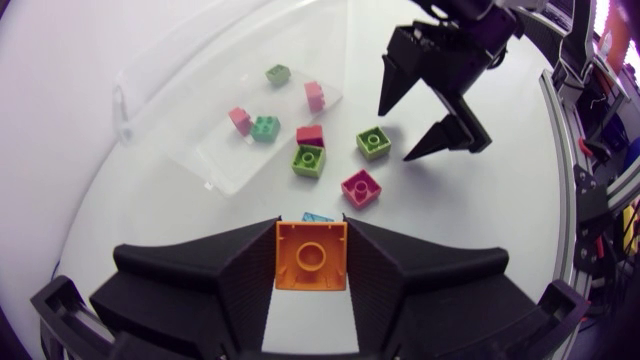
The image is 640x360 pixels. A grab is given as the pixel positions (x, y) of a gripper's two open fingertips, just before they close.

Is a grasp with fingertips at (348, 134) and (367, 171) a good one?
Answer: No

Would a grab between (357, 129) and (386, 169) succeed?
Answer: Yes

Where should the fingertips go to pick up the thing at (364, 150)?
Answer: [[357, 128], [390, 168]]

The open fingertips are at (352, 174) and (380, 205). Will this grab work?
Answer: Yes

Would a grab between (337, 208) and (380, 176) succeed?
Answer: Yes

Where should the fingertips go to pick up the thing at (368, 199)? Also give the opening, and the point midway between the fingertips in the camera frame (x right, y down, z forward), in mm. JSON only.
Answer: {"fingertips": [[341, 207], [379, 179]], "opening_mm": 55, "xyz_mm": [56, 34, 248]}

